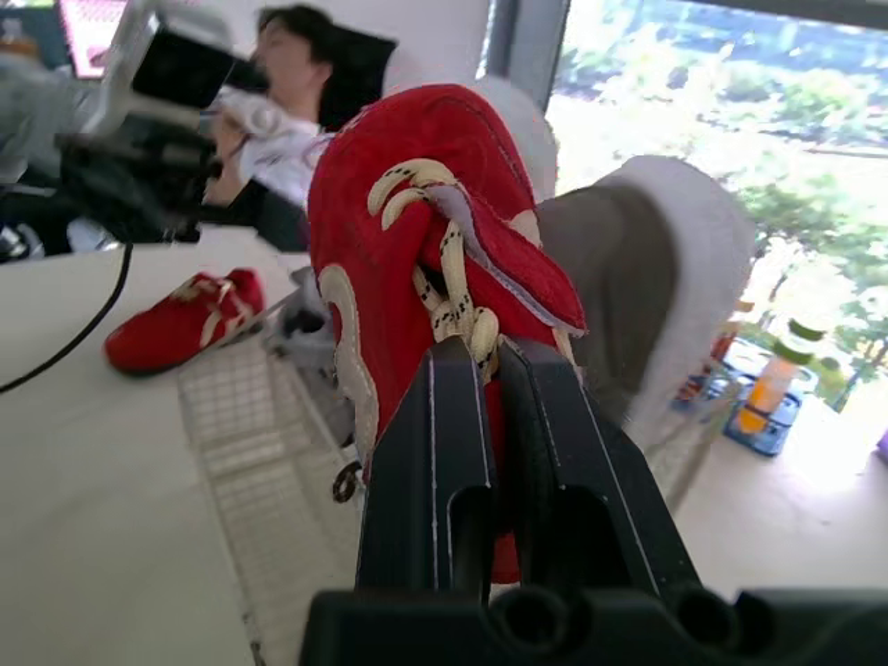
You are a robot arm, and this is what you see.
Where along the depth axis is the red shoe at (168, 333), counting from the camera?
Approx. 20.9 in.

